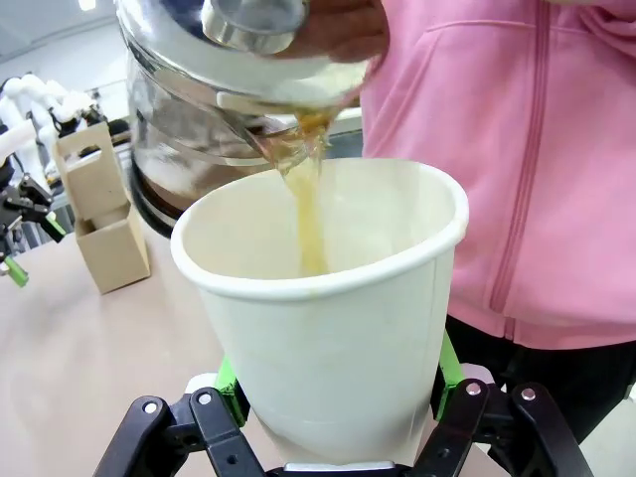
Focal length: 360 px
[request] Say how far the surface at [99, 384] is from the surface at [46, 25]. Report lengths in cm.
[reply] 651.0 centimetres.
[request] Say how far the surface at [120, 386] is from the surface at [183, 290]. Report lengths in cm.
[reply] 16.5 centimetres.
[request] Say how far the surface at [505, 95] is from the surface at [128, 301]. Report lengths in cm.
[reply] 47.1 centimetres.
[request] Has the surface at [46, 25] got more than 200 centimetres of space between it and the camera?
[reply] Yep.
